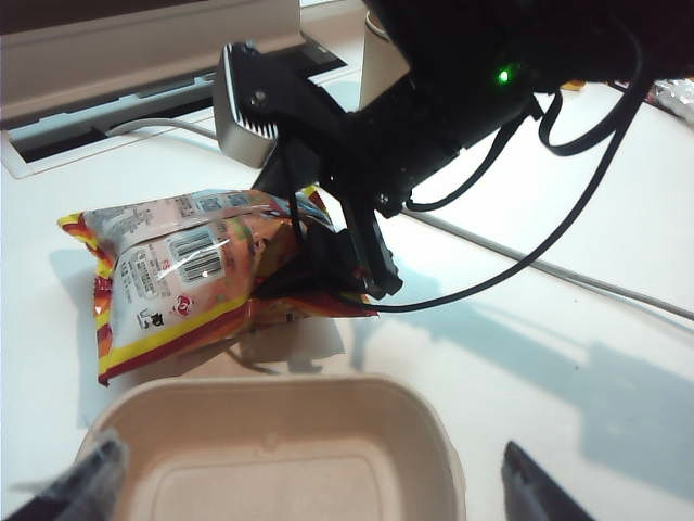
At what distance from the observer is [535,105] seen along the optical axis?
0.825 ft

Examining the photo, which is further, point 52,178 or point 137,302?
point 52,178

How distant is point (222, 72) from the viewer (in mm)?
234

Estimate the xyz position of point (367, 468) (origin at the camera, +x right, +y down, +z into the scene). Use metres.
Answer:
(0.006, 0.125, 0.298)

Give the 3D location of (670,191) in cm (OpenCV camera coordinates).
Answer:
(36.4, -8.1, 57.2)

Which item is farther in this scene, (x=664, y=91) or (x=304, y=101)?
(x=664, y=91)

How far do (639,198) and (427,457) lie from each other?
0.43 m

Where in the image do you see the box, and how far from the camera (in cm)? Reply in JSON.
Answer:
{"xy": [283, 445], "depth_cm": 29.5}

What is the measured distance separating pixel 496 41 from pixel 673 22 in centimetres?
6.8

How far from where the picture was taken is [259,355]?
1.100 ft

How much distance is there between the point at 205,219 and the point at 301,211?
0.06 metres

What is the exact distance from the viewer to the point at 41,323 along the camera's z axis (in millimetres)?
320

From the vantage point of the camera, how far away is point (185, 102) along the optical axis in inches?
19.81

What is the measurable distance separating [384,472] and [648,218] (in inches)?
16.23

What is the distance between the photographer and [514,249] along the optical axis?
0.46m

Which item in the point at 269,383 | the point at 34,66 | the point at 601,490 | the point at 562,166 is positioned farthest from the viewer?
the point at 562,166

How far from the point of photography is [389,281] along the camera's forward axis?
264mm

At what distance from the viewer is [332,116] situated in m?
0.26
